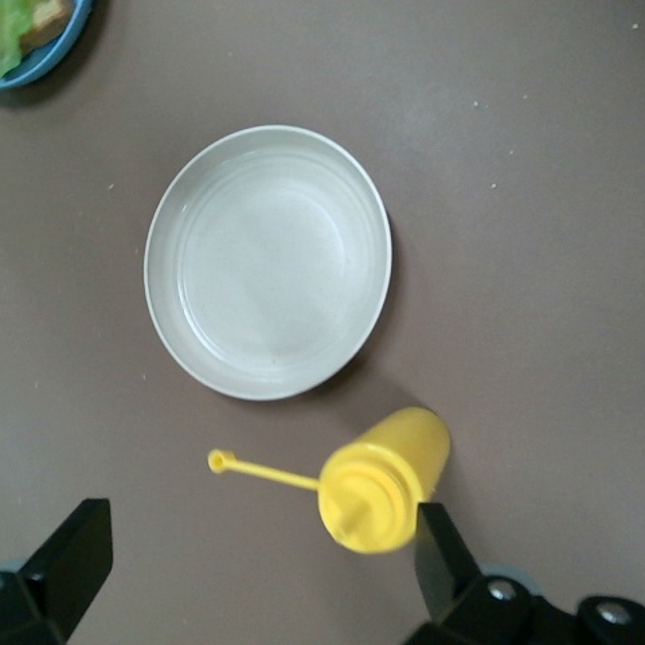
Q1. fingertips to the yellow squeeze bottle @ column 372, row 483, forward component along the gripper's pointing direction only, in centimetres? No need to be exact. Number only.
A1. 5

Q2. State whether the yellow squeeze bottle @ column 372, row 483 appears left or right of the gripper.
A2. right

